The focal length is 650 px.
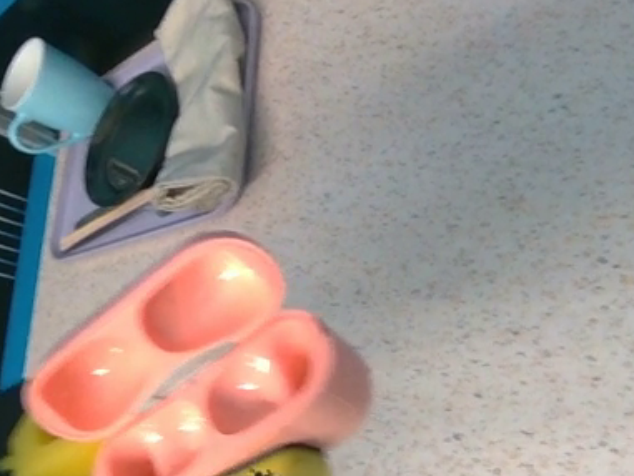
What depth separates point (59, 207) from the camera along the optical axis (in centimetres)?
74.8

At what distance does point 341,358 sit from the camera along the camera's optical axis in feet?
0.40

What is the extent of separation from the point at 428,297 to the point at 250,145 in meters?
0.23

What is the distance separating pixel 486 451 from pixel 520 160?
171mm

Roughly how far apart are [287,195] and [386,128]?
0.317ft

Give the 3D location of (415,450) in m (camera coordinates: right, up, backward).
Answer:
(0.057, -0.125, -0.385)

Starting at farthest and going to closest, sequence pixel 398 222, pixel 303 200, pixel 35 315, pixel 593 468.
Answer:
pixel 35 315, pixel 303 200, pixel 398 222, pixel 593 468

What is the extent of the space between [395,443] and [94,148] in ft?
1.57

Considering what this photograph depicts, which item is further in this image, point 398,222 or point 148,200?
point 148,200

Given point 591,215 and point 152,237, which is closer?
point 591,215

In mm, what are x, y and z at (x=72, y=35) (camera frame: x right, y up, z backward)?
(-279, 231, -730)

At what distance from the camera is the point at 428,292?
414 mm

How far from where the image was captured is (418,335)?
0.41m

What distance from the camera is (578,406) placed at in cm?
33.9

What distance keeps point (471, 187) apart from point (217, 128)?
0.22 meters

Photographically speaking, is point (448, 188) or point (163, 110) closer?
point (448, 188)

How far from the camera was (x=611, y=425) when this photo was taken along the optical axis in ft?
1.07

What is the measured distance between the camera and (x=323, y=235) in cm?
48.3

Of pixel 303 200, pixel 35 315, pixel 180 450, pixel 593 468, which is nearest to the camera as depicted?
pixel 180 450

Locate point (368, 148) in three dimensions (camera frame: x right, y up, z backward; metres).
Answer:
(0.036, 0.064, -0.482)

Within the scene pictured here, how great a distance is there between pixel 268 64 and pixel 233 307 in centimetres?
49.3

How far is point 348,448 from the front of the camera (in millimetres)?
414

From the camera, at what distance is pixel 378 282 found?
0.44 m
